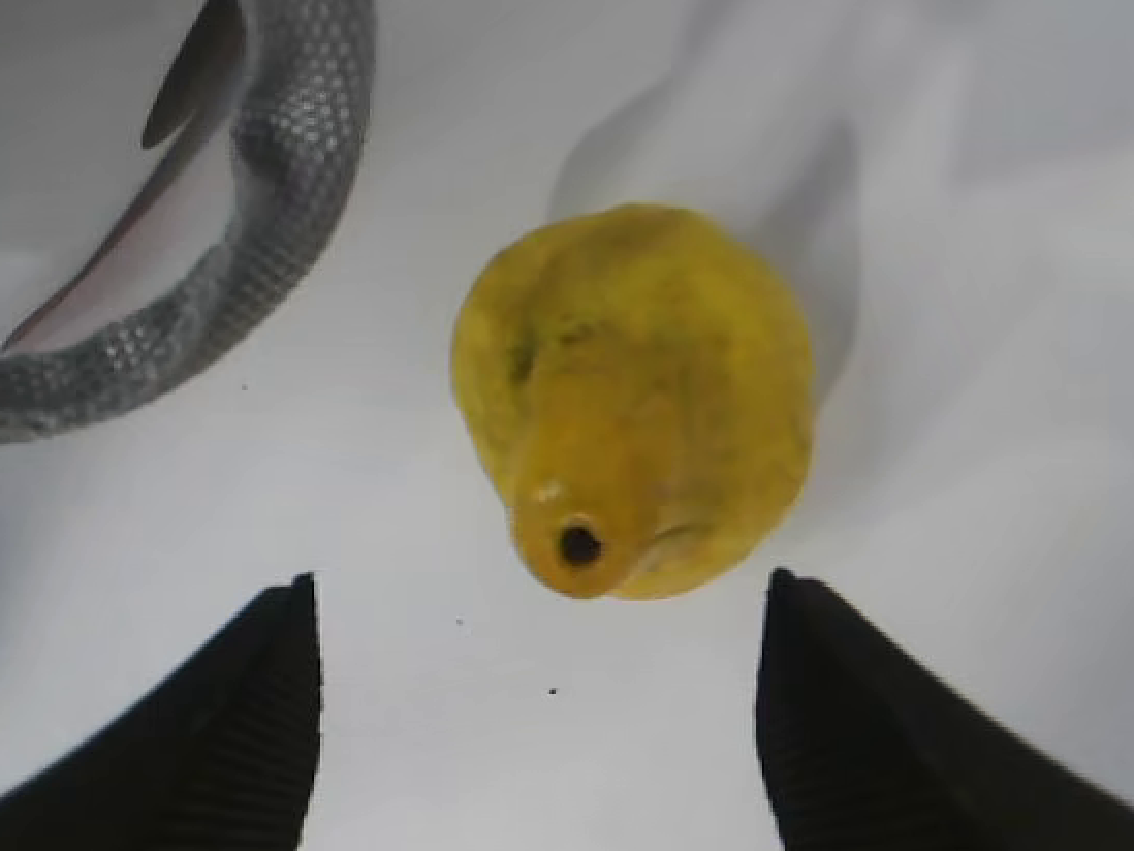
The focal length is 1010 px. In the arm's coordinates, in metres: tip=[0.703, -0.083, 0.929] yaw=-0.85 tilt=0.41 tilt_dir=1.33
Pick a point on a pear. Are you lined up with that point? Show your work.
Pear: pixel (637, 397)
Going straight down, the gripper lands at: (575, 592)
Gap right in the image: about 0.007 m
Gap up in the image: about 0.027 m
Image right, in the arm's axes = (cos(yaw), sin(yaw)) = (cos(-0.85), sin(-0.85)) = (0.660, -0.751)
Image up, in the arm's axes = (-sin(yaw), cos(yaw)) = (0.751, 0.660)
Move = gap right * image right + gap up * image up = 0.007 * (0.660, -0.751) + 0.027 * (0.751, 0.660) = (0.025, 0.013) m
Goal = tip + move = (0.703, -0.083) + (0.025, 0.013) = (0.728, -0.070) m
Length of the move = sqrt(0.025^2 + 0.013^2) = 0.028 m
Lined up (within 0.02 m)? 0.028 >= 0.02, so no
